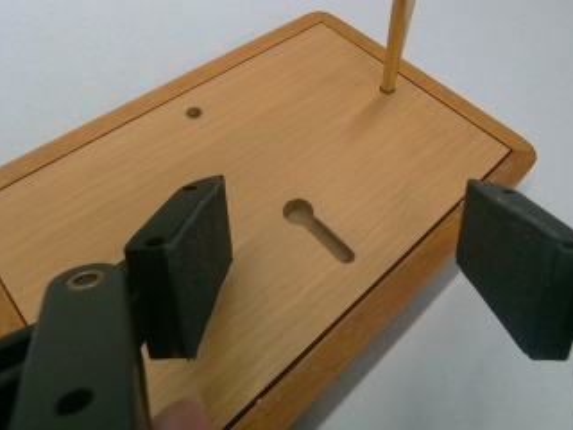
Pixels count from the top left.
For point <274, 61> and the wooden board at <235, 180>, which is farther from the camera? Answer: point <274, 61>
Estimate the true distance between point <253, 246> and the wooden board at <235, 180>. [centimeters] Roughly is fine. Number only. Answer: 3
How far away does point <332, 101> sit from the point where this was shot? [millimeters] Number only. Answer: 181
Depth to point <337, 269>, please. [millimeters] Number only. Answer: 136
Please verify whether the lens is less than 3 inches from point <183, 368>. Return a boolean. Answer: false
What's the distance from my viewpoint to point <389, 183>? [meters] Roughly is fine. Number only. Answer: 0.16
